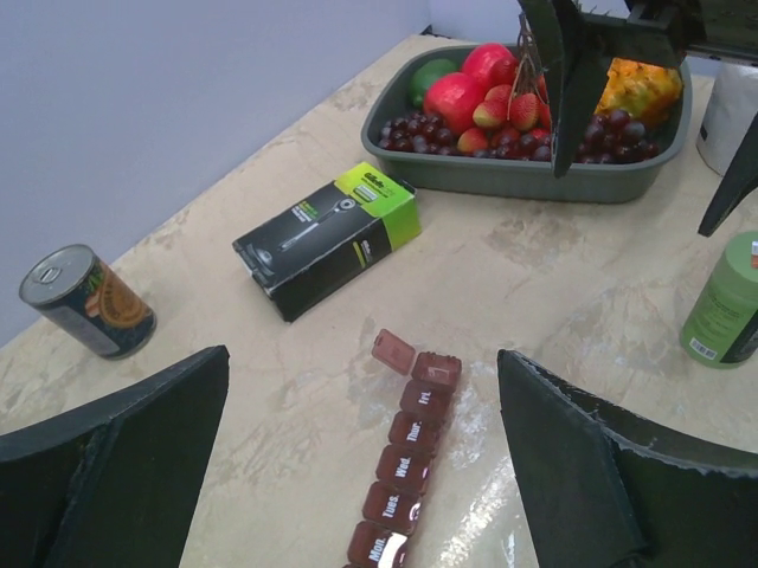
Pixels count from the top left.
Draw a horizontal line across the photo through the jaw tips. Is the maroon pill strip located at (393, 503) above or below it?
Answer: The maroon pill strip located at (393, 503) appears below the jaw tips in the photo.
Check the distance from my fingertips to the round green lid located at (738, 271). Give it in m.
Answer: About 0.279 m from the round green lid located at (738, 271).
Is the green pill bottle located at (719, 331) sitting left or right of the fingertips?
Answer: I'd say right.
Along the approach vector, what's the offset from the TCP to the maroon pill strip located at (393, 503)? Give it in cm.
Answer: Something like 2.3 cm.
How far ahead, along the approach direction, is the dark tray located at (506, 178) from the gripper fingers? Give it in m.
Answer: I'd say 0.335 m.
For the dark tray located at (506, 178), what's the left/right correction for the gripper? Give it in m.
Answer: I'd say 0.139 m right.
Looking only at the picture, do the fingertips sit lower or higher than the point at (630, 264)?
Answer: The fingertips are lower in the picture.
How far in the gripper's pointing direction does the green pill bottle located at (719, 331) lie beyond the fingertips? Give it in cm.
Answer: Something like 11.5 cm.
